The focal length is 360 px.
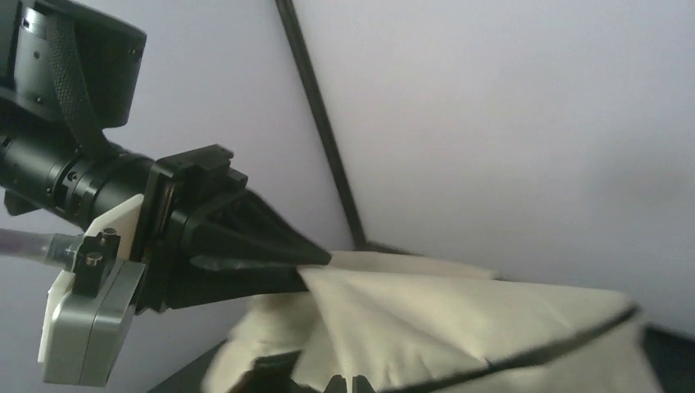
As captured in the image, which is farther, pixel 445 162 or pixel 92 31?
pixel 445 162

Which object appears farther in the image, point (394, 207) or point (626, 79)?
point (394, 207)

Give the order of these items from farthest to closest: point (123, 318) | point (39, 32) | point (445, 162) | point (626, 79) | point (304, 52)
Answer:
point (304, 52) → point (445, 162) → point (626, 79) → point (39, 32) → point (123, 318)

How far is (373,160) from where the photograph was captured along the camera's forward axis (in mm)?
826

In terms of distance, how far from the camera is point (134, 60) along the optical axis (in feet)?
0.639

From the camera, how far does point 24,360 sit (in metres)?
0.606

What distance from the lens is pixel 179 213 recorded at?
0.580ft

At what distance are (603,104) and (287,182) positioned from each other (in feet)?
2.073

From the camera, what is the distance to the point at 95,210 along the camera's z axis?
174 millimetres

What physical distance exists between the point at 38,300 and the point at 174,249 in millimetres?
641

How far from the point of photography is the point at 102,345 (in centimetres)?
13.3

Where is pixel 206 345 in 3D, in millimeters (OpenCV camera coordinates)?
(-297, 321, 768)

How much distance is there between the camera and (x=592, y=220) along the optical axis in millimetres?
503

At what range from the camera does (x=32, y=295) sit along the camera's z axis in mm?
603

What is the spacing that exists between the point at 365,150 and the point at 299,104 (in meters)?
0.199

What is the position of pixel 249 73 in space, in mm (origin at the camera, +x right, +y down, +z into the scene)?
(-207, -275, 780)

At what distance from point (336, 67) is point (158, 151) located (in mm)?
409

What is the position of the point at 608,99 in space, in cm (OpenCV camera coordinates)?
(32.4, -12.0, 42.9)

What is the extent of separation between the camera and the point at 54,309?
127 millimetres

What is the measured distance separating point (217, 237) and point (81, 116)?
0.306ft

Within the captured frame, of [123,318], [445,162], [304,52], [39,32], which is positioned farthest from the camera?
[304,52]

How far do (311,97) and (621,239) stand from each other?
26.41 inches

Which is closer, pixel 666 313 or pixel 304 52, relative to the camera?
pixel 666 313
